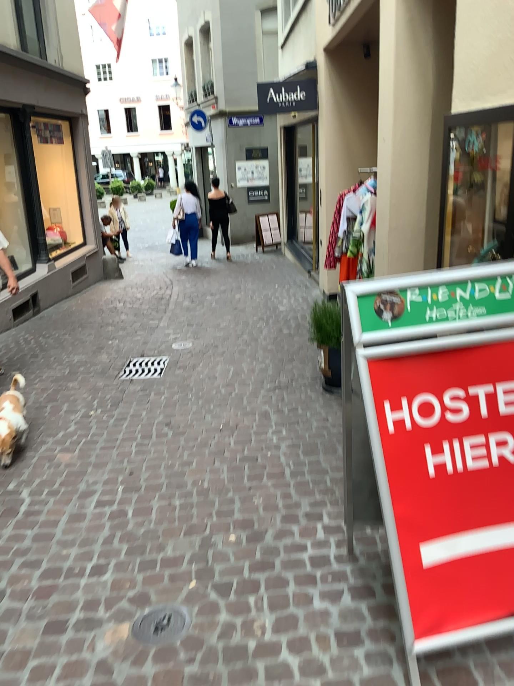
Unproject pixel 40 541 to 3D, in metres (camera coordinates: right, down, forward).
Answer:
(-0.96, 0.91, 2.53)

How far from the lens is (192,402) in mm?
4016

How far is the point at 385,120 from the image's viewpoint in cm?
365

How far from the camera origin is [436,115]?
8.87ft

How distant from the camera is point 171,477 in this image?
9.84 ft

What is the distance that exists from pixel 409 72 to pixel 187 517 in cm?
286

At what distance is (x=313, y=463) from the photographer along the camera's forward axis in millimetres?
3043

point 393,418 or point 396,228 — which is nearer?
point 393,418

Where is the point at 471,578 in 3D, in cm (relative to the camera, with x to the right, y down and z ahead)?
(66, 75, 175)

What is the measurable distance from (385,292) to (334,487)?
1.38 metres

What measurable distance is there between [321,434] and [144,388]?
1.57 metres

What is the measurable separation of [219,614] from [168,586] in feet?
0.87

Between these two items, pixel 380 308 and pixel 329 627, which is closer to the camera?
pixel 380 308

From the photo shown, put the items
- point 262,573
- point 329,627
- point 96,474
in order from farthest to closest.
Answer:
point 96,474 > point 262,573 > point 329,627

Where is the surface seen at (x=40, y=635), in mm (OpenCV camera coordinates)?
(-751, 1042, 1979)

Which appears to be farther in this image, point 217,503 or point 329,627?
point 217,503

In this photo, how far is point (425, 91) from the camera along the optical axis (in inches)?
133

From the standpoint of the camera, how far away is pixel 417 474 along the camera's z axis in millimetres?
1742

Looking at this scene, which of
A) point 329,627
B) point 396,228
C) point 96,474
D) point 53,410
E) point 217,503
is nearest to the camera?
point 329,627

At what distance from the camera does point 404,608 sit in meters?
1.66

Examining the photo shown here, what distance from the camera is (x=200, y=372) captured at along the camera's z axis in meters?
4.64

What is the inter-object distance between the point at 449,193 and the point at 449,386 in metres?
1.21

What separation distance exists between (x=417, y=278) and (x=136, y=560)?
160cm
